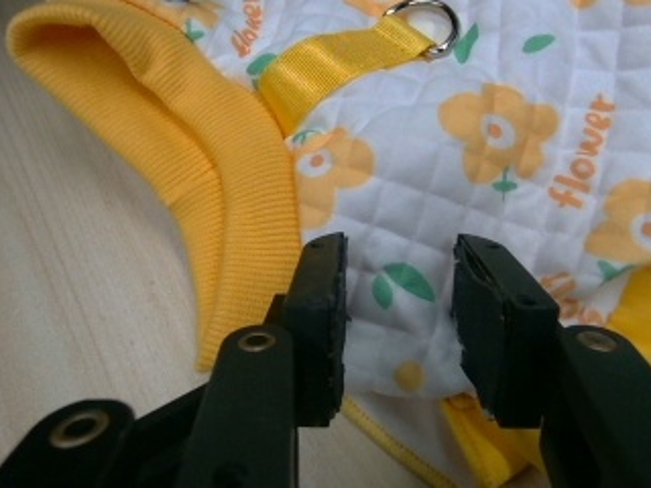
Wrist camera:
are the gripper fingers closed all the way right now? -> No, they're open.
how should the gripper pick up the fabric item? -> Pinch a fold of the soft cloth between the fingers and lift slowly so it doesn't slip or snag.
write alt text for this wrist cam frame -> A black two-finger gripper hovers over a white quilted garment with a flower print and yellow ribbed trim on a light wood-look surface.
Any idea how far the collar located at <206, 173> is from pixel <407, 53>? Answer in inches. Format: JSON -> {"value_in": 2.3}
